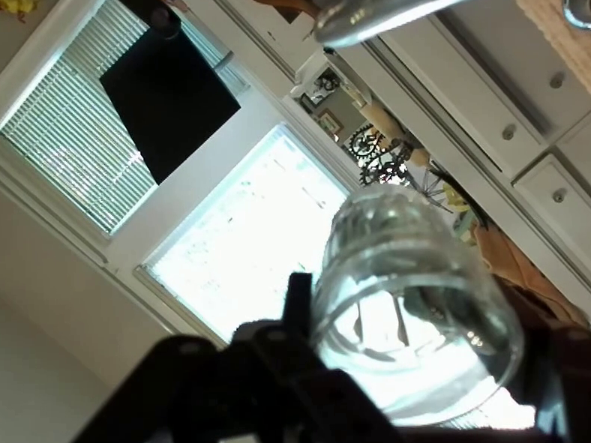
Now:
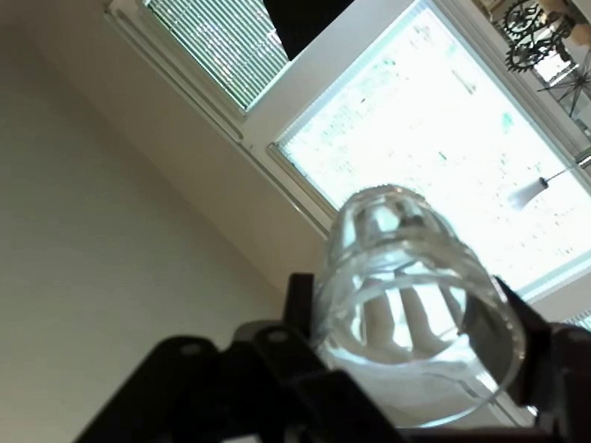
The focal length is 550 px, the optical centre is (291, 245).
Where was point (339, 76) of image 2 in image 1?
[205, 198]
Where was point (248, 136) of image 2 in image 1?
[113, 260]
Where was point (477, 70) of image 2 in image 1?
[332, 188]
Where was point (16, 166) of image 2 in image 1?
out of view
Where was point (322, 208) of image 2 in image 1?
[193, 326]
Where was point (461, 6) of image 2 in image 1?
[314, 134]
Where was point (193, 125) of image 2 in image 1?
[52, 251]
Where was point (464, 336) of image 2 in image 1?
moved
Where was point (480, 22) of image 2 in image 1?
[331, 147]
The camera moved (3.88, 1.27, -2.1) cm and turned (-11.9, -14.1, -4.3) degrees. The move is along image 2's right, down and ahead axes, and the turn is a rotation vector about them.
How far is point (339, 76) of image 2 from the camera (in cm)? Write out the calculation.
Match in image 1: (205, 198)
Lens distortion: small
With the camera's turn undone = (205, 198) rotated by (11.9, 14.1, 4.3) degrees = (349, 78)
Shift in x = 349 − 339 = 10 px
Pixels from centre = 349 − 291 = 58 px
Depth = (focal length × move right − pixels from centre × move ahead) / shift = (550 × 3.88 − 58 × (-2.1)) / 10 = (2134 − (-121.8)) / 10 = 2255.8 / 10 = 225.6 cm
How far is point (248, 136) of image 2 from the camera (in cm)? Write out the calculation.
Match in image 1: (113, 260)
Lens distortion: small
With the camera's turn undone = (113, 260) rotated by (11.9, 14.1, 4.3) degrees = (256, 138)
Shift in x = 256 − 248 = 8 px, too small to triangulate
Depth ≈ 251.0 cm
